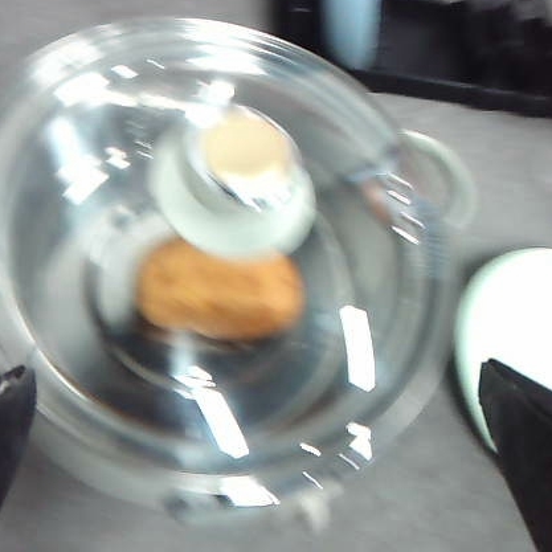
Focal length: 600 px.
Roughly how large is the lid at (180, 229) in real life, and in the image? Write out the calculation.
Actual size ~ 25.1 cm
Edge pixels: (25, 68), (385, 441)
Apparent size = sqrt((385 - 25)**2 + (441 - 68)**2) = 518 px
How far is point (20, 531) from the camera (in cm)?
33.8
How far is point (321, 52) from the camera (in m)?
0.511
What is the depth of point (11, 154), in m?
0.290
